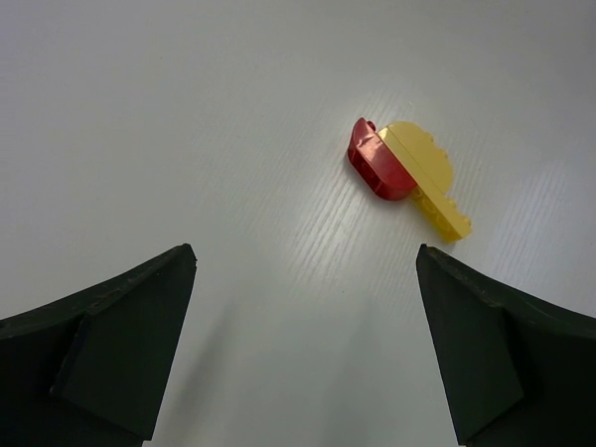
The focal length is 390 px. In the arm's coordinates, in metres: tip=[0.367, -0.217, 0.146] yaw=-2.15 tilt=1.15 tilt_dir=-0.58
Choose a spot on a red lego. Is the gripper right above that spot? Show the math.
Red lego: pixel (375, 159)
Where the gripper would land: (315, 286)
Gap right in the image ≈ 0.044 m
Gap up in the image ≈ 0.085 m
Image right, in the arm's axes = (cos(yaw), sin(yaw)) = (cos(-2.15), sin(-2.15)) = (-0.547, -0.837)
Image up, in the arm's axes = (-sin(yaw), cos(yaw)) = (0.837, -0.547)
Move = gap right * image right + gap up * image up = 0.044 * (-0.547, -0.837) + 0.085 * (0.837, -0.547) = (0.047, -0.083) m
Goal = tip + move = (0.367, -0.217) + (0.047, -0.083) = (0.414, -0.300) m
Length of the move = sqrt(0.047^2 + (-0.083)^2) = 0.095 m
Lined up (within 0.02 m)? 0.095 >= 0.02, so no
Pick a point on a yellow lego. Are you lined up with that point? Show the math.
Yellow lego: pixel (429, 176)
Where the gripper would land: (315, 286)
Gap right in the image ≈ 0.081 m
Gap up in the image ≈ 0.072 m
Image right, in the arm's axes = (cos(yaw), sin(yaw)) = (cos(-2.15), sin(-2.15)) = (-0.547, -0.837)
Image up, in the arm's axes = (-sin(yaw), cos(yaw)) = (0.837, -0.547)
Move = gap right * image right + gap up * image up = 0.081 * (-0.547, -0.837) + 0.072 * (0.837, -0.547) = (0.016, -0.107) m
Goal = tip + move = (0.367, -0.217) + (0.016, -0.107) = (0.383, -0.324) m
Length of the move = sqrt(0.016^2 + (-0.107)^2) = 0.108 m
Lined up (within 0.02 m)? 0.108 >= 0.02, so no
